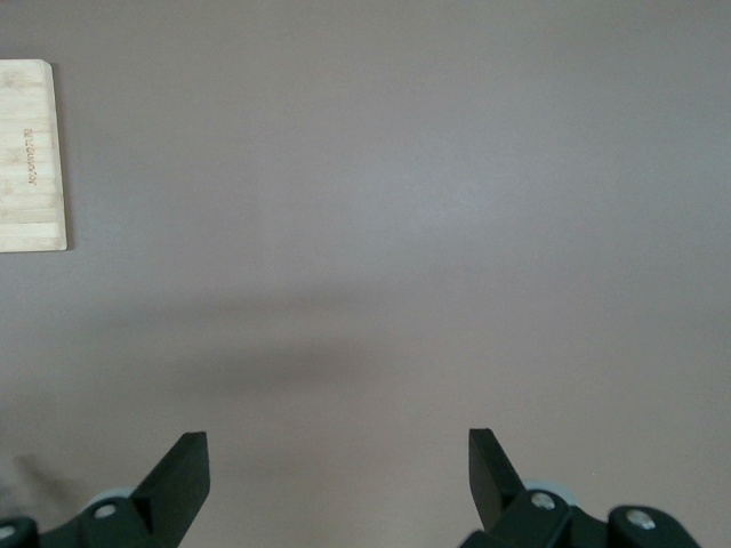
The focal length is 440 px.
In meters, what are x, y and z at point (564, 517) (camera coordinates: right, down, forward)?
(0.044, 0.054, 0.098)

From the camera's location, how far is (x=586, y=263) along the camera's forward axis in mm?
580

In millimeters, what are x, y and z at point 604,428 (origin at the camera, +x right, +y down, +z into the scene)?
(322, 208, 597)

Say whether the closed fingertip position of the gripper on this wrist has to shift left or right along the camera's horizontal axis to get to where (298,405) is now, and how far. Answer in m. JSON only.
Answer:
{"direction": "left", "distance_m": 0.083}

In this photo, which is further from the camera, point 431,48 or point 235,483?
point 235,483

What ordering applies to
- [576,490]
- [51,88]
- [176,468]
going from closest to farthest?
1. [176,468]
2. [51,88]
3. [576,490]

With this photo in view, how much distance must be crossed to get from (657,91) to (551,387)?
408mm

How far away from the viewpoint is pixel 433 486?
60.3 cm

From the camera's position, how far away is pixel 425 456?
599mm

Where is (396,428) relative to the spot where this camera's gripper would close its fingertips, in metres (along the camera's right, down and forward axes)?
(0.049, 0.147, 0.432)

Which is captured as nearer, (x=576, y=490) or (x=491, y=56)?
(x=491, y=56)

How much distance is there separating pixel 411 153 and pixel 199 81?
287 mm

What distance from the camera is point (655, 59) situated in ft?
1.836

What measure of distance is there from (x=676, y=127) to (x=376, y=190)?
0.397 meters

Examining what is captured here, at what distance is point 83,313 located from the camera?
0.582 m

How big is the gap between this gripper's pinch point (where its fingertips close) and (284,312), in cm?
43.1

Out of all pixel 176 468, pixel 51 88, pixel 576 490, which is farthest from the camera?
pixel 576 490

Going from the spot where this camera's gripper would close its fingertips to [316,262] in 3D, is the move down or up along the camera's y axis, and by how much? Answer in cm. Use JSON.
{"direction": "up", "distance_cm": 7.8}

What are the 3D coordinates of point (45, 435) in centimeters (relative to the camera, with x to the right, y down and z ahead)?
(-43.9, 21.7, 59.4)

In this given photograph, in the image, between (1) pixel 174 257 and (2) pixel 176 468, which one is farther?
(1) pixel 174 257

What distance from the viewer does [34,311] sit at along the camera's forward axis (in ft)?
1.906

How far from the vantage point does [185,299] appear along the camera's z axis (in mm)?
582

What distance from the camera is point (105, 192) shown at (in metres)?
0.570

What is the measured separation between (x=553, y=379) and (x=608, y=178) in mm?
274

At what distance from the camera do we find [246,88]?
1.842 feet

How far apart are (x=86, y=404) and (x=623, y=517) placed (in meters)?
0.672

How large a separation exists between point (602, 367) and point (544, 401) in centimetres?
9.1
